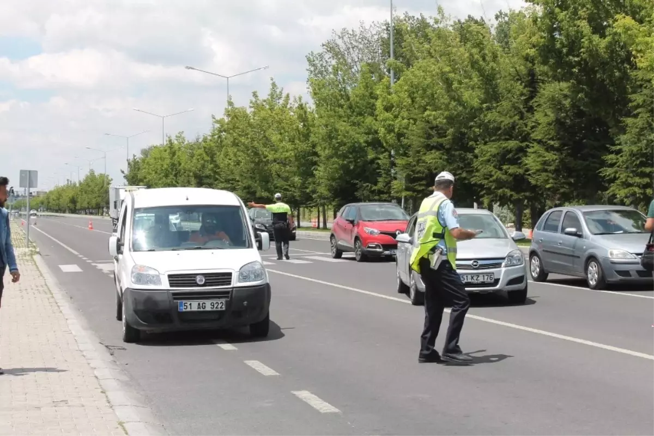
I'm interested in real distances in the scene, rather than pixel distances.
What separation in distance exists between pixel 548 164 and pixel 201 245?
2469 cm

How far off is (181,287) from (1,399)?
3776 millimetres

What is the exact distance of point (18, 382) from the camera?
8.69m

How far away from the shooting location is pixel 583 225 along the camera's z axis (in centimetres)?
1902

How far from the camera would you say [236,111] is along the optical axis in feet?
249

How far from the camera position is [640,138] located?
28125mm

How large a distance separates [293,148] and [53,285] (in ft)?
127

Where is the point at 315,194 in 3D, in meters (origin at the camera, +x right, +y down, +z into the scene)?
(-0.62, -1.31, 56.75)

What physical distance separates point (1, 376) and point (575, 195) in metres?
29.2

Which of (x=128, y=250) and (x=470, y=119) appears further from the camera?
(x=470, y=119)

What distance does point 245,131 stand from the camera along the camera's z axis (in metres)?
69.3

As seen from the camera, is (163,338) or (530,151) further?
(530,151)

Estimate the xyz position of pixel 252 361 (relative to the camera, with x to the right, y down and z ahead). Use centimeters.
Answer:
(-77, 147, 1045)

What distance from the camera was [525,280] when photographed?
1577cm

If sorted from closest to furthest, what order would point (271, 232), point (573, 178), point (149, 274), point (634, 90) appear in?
point (149, 274) < point (634, 90) < point (573, 178) < point (271, 232)

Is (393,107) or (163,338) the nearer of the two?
(163,338)

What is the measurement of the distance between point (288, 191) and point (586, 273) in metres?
44.4

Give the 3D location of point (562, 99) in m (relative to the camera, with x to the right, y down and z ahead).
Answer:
(7.75, -3.90, 33.47)

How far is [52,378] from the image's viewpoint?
891cm

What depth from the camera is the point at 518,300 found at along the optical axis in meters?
16.1

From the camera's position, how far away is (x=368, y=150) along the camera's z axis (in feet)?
164

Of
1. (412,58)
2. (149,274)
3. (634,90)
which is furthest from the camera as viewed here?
(412,58)

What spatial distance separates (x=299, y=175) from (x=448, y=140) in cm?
1817
